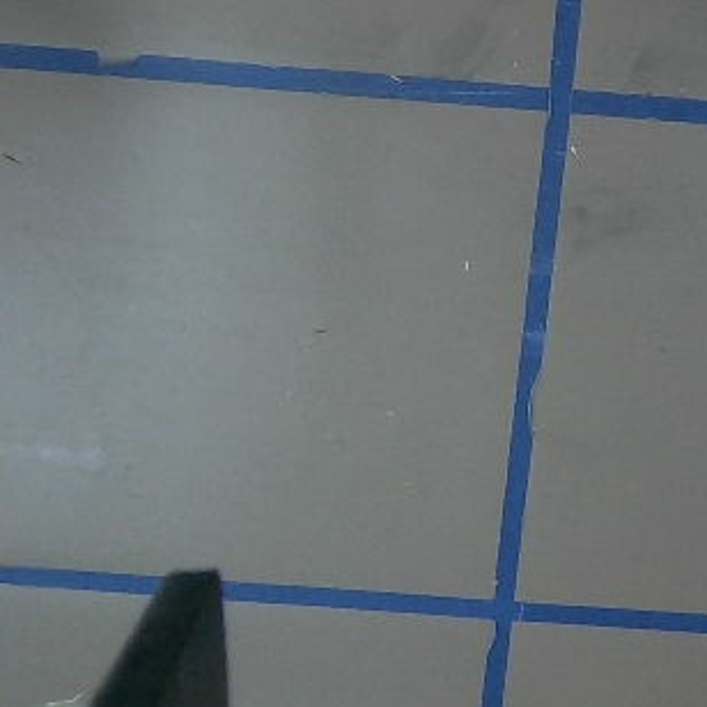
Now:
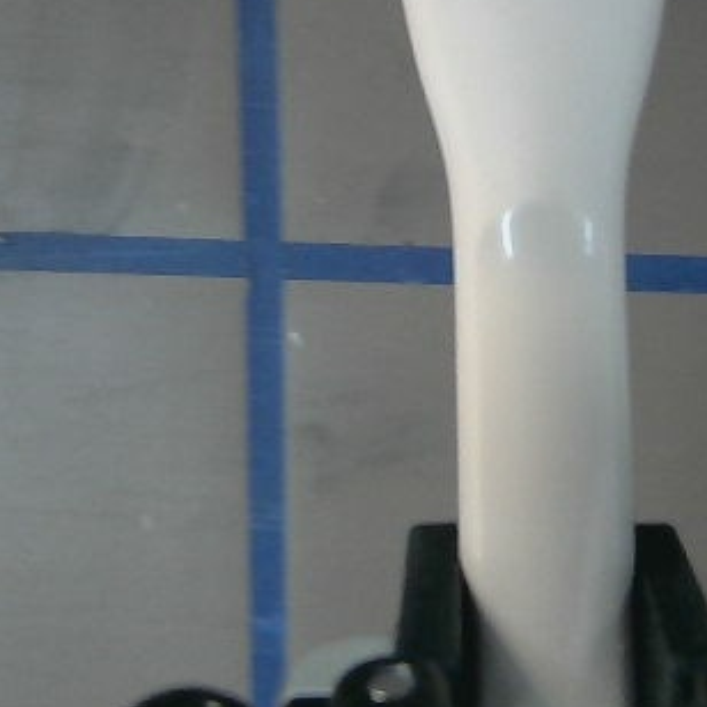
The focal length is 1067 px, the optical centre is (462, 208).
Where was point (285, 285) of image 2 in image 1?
[571, 117]
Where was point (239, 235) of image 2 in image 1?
[547, 84]
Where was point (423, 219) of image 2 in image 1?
[659, 79]
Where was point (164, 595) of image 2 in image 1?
[472, 314]
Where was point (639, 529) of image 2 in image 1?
on the gripper
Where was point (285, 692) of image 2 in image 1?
[543, 381]
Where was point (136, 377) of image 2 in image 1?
[472, 171]
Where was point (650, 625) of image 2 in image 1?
on the gripper
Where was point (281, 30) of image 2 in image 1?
out of view
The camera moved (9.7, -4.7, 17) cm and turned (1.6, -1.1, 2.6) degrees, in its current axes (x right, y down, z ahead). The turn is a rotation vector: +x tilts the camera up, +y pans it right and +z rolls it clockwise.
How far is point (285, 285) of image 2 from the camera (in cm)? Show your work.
Match in image 1: (571, 117)
Lens distortion: small
Corrected for the turn = (571, 117) rotated by (-1.6, 1.1, -2.6) degrees = (588, 141)
Parallax in x = 588 - 285 = 303 px
Pixels from centre = 588 - 462 = 126 px
Depth = (focal length * move right - pixels from centre * move ahead) / parallax = (1067 * 9.7 - 126 * 17) / 303 = (10349.9 - 2142) / 303 = 8207.9 / 303 = 27.1 cm
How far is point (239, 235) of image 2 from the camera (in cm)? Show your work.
Match in image 1: (547, 84)
Lens distortion: small
Corrected for the turn = (547, 84) rotated by (-1.6, 1.1, -2.6) degrees = (562, 110)
Parallax in x = 562 - 239 = 323 px
Pixels from centre = 562 - 462 = 100 px
Depth = (focal length * move right - pixels from centre * move ahead) / parallax = (1067 * 9.7 - 100 * 17) / 323 = (10349.9 - 1700) / 323 = 8649.9 / 323 = 26.8 cm
